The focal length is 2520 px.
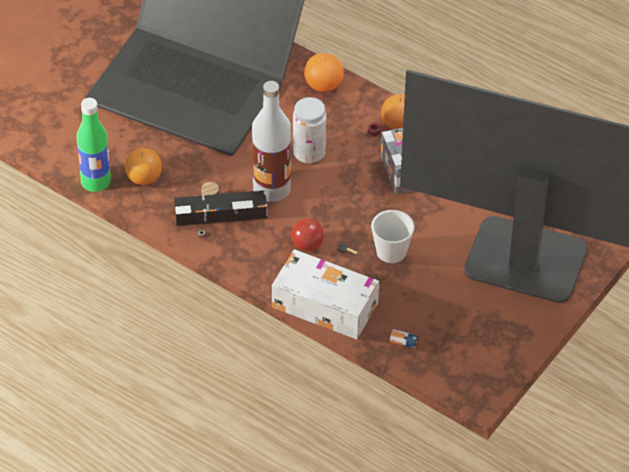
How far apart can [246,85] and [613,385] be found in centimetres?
106.8

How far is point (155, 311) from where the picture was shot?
18.683 feet

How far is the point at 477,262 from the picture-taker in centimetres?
500.3

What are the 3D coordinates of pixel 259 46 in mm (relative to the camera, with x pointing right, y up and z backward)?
(-115, 401, -5318)

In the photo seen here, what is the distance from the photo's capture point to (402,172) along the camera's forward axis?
494.2cm

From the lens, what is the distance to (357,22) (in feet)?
20.626

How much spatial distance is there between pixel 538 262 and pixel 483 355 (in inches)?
9.79

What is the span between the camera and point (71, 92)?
208.83 inches

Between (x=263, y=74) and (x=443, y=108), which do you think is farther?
(x=263, y=74)

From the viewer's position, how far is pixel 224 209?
5049 mm

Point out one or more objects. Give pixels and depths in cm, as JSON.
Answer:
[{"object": "battery", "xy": [403, 338], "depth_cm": 486.2}]

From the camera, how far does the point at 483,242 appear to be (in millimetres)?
5036

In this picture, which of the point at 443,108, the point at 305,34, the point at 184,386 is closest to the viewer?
the point at 443,108

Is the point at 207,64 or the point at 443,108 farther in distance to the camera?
the point at 207,64

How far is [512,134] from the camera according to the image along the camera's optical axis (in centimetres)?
475.2

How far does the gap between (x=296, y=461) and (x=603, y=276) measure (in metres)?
0.857

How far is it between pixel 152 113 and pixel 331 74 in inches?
15.02

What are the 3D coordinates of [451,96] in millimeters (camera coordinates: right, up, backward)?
(258, 262, -4731)
